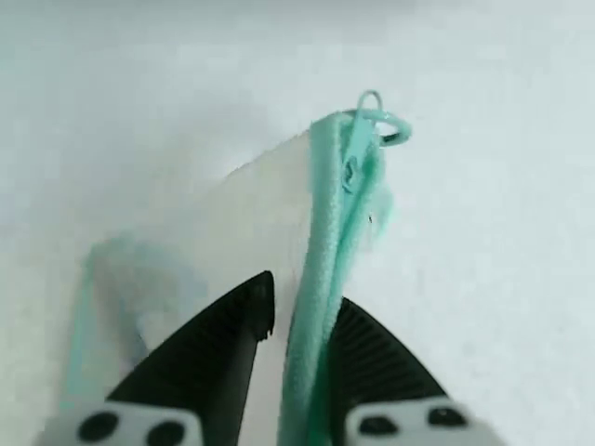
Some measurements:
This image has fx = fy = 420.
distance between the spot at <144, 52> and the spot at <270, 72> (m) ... 0.08
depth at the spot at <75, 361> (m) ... 0.26
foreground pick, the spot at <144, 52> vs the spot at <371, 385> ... spot at <371, 385>
